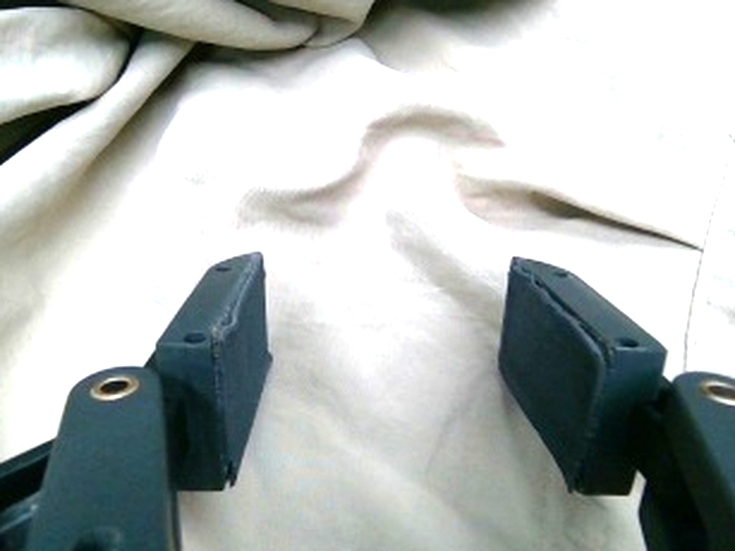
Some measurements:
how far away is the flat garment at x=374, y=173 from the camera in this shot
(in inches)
5.1 inches
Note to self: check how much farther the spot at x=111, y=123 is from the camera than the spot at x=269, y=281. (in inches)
0.8 inches
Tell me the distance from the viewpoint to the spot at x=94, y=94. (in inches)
5.4 inches
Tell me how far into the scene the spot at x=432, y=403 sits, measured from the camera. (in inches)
3.9 inches
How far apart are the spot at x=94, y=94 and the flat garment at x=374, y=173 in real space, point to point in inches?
3.2 inches
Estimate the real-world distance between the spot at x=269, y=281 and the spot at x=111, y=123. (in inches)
2.6 inches
